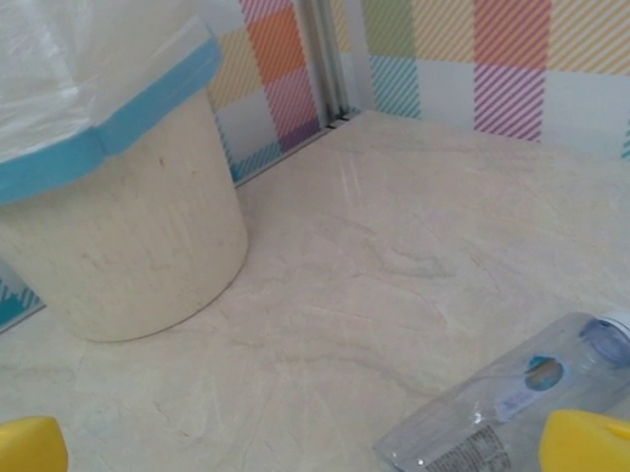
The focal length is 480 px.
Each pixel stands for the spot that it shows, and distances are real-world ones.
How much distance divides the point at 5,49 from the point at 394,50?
1.703ft

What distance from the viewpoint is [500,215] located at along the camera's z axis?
469 millimetres

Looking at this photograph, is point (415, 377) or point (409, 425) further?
point (415, 377)

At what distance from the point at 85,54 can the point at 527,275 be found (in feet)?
1.184

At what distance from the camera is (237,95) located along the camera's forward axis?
69.7 centimetres

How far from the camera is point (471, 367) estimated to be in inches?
13.38

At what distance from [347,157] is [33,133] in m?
0.415

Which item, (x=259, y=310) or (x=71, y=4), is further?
(x=259, y=310)

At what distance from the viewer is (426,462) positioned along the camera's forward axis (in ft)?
0.785

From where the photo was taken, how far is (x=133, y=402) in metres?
0.378

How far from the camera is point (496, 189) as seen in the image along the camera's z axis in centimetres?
50.6

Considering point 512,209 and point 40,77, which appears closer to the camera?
point 40,77

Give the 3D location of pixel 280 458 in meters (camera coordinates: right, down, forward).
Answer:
(-0.023, 0.150, 0.313)

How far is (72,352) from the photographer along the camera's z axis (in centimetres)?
44.3

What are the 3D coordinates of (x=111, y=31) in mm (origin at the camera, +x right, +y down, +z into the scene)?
(-125, -126, 292)

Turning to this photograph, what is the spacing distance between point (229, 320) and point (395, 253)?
169 millimetres

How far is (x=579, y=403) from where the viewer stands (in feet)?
0.885

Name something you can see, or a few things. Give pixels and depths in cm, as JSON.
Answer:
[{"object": "counter", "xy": [348, 269], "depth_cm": 45.5}]
